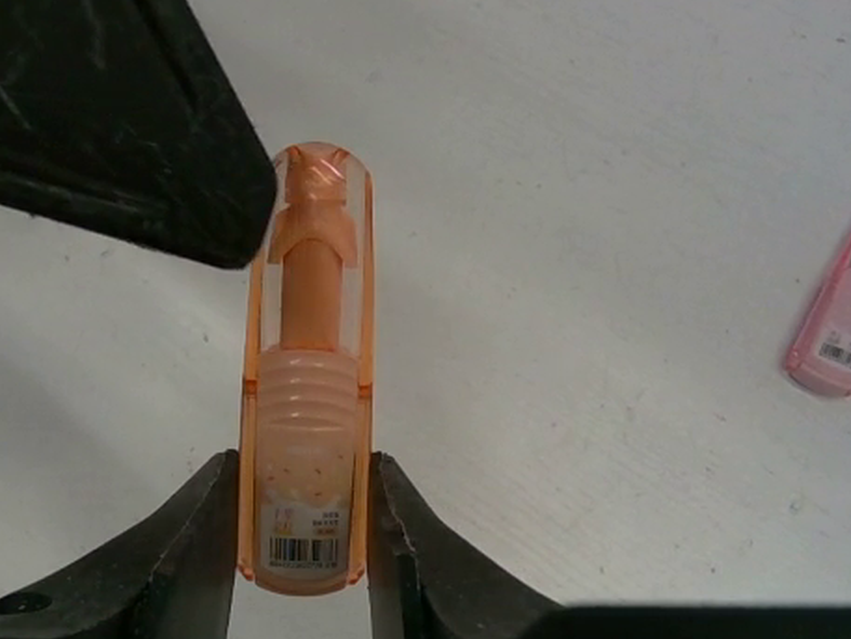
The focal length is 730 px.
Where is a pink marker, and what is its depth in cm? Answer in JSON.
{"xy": [833, 353], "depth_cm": 26.3}
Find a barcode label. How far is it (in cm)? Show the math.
Location: (287, 550)
Edge pixels: (270, 552), (337, 552)
Size in pixels = 337 - 270 = 67 px
Actual size ≈ 1.2 cm
Distance from the camera = focal length · actual size / size in pixels = 730 · 1.2 / 67 = 13.1 cm
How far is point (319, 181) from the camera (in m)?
0.132
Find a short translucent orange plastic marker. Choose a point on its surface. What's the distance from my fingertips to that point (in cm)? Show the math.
Where the fingertips would meet: at (304, 474), depth ≈ 14.9 cm
Short translucent orange plastic marker: at (308, 345), depth ≈ 13.4 cm
Forward = object depth - fingertip depth = 13.4 - 14.9 = -1.5 cm
Right of the fingertips ≈ 0.1 cm
Down from the fingertips ≈ -2.5 cm
Straight-line distance = √(forward² + right² + down²) = √((-1.5)² + 0.1² + (-2.5)²) = 2.9 cm
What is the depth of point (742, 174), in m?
0.307
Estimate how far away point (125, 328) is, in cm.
31.8
